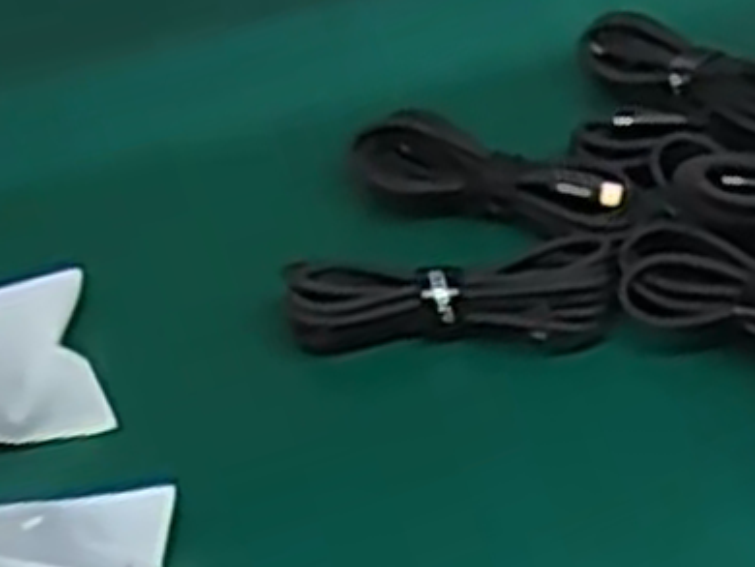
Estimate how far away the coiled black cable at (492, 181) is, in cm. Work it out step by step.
Edge pixels: (349, 149), (632, 205)
Real size ≈ 10.3 cm
Size in the image = √((632 - 349)² + (205 - 149)²) = 288 px
Focal length ≈ 1480 px
Depth = focal length × real size / size in the image = 1480 × 10.3 / 288 = 52.9 cm
